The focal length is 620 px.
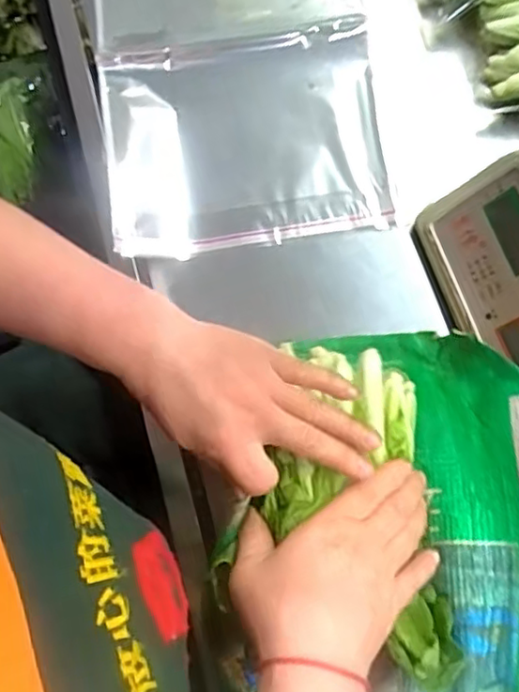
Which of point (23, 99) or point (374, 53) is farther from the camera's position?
point (23, 99)

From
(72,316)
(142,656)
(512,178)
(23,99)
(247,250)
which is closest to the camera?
(142,656)

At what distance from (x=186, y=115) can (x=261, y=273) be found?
0.169 m

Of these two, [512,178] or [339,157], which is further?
[339,157]

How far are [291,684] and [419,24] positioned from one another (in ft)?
1.794

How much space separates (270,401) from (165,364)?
67 millimetres

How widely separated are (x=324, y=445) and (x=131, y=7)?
1.942ft

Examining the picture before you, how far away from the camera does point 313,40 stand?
54.1 cm

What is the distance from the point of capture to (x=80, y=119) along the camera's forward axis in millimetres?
665

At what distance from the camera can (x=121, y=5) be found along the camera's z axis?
711 millimetres

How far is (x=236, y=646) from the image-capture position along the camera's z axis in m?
0.393

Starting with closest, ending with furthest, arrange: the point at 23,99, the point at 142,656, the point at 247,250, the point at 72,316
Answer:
the point at 142,656, the point at 72,316, the point at 247,250, the point at 23,99

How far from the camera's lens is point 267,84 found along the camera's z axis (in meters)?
0.546

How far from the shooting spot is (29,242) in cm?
35.9

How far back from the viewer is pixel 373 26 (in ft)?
1.776

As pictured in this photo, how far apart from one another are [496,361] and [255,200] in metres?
0.236

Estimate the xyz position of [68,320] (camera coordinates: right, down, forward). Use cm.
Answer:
(-11.1, -1.5, 36.9)

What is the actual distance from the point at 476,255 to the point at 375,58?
0.220 m

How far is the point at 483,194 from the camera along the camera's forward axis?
448 millimetres

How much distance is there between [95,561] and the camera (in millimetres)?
263

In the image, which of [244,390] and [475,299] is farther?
[475,299]

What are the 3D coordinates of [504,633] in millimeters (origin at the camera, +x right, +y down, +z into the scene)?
(154, 180, 393)

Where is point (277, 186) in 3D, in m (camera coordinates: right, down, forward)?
(0.015, -0.136, 0.522)
